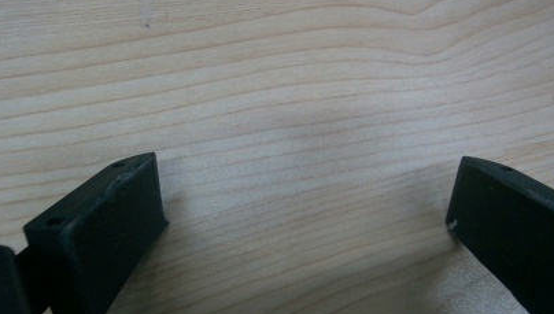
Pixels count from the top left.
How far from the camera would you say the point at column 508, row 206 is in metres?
0.067 m.
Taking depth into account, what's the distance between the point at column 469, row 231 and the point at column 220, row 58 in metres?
0.107 m.
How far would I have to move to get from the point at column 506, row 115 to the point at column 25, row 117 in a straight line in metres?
0.184 m.
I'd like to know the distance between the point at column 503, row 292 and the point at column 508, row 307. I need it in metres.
0.004 m.
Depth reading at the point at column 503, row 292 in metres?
0.088 m.
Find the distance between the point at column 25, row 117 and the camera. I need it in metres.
0.112 m.
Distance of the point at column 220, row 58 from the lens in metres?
0.124 m.
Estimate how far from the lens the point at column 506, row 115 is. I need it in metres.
0.113 m.
